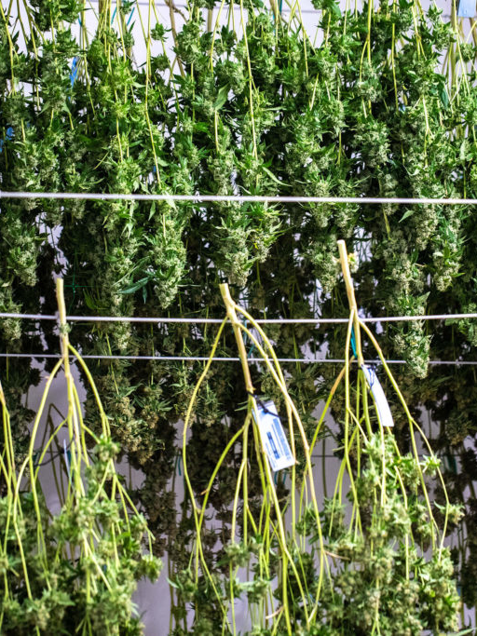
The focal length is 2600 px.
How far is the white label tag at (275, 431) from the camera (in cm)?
288.2
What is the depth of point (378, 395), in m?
2.873
